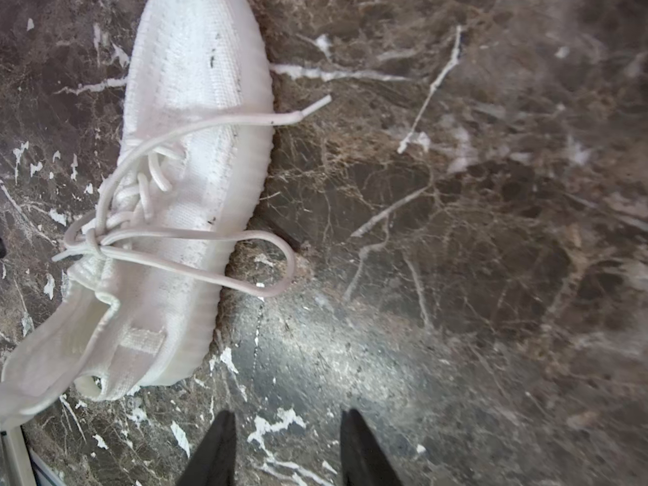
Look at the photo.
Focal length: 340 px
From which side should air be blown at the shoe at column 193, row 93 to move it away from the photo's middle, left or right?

right

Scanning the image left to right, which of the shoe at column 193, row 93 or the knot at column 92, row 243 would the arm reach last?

the shoe

